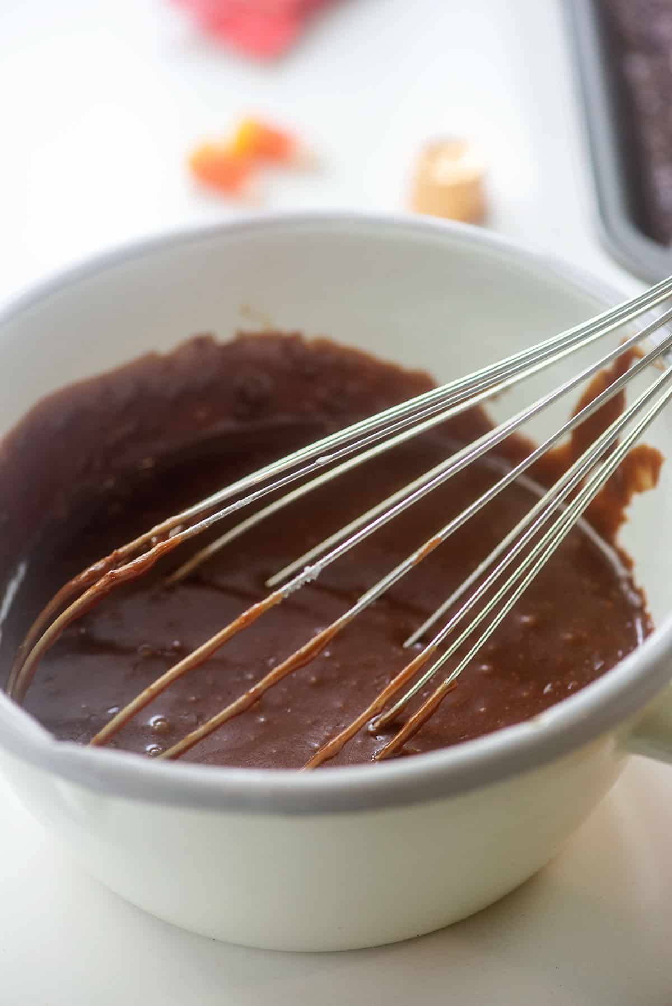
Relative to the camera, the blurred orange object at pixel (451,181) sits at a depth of 51.8 centimetres.
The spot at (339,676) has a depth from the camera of 40.3 centimetres.
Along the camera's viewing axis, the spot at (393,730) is 39.0 centimetres out.
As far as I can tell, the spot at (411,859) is 33.3 centimetres from the camera.
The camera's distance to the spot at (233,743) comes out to 38.8 centimetres.
